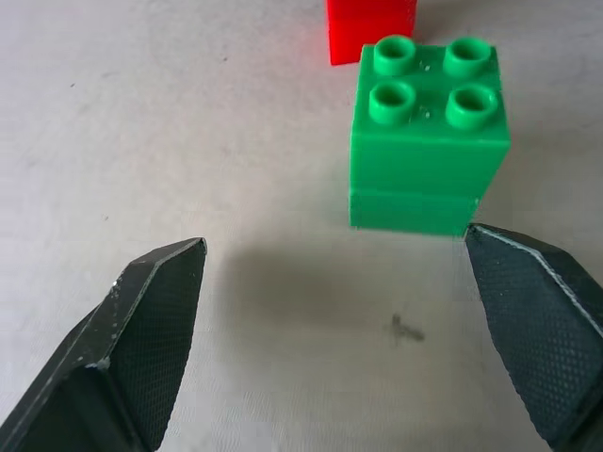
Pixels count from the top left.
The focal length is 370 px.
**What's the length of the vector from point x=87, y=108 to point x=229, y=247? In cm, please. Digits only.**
9.0

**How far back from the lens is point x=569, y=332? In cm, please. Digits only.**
6.2

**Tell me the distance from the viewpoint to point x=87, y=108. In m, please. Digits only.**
0.145

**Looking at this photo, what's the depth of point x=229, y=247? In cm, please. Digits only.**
11.1

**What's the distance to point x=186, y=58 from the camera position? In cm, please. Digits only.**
15.3

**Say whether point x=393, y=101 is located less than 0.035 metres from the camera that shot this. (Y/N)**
N

